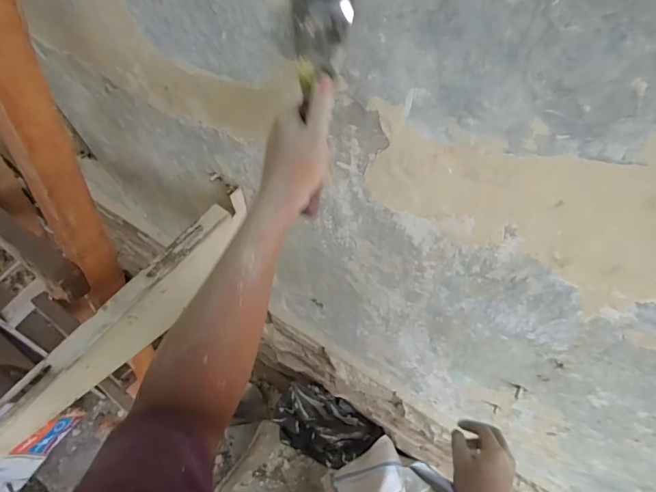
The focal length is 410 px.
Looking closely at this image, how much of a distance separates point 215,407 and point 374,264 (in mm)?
363

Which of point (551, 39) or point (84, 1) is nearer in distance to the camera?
point (551, 39)

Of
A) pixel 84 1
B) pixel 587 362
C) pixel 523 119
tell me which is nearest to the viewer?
pixel 523 119

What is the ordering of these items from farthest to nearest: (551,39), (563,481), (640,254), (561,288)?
(563,481) > (561,288) > (640,254) > (551,39)

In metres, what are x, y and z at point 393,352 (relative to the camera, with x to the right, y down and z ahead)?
(0.142, 0.231, 0.879)

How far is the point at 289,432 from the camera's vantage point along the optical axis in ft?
4.464

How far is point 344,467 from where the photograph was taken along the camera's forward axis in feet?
4.318

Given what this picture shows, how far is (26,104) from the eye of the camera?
482 millimetres

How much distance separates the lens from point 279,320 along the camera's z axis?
3.783ft

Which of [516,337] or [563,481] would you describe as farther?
[563,481]

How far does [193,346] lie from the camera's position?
0.338 m

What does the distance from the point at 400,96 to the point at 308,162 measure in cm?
10.5

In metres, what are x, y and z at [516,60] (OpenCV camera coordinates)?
(0.135, -0.133, 0.292)

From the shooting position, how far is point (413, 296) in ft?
2.140

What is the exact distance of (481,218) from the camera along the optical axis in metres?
0.432

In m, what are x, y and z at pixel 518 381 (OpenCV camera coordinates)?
(0.303, 0.216, 0.649)

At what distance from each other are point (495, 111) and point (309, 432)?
1.288 meters

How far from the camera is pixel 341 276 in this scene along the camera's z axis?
74.2 centimetres

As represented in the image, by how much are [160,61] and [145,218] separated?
2.714 feet

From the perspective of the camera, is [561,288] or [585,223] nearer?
[585,223]

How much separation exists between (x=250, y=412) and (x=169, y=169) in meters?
1.639

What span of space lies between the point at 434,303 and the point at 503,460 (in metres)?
0.225

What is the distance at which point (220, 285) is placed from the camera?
347 mm
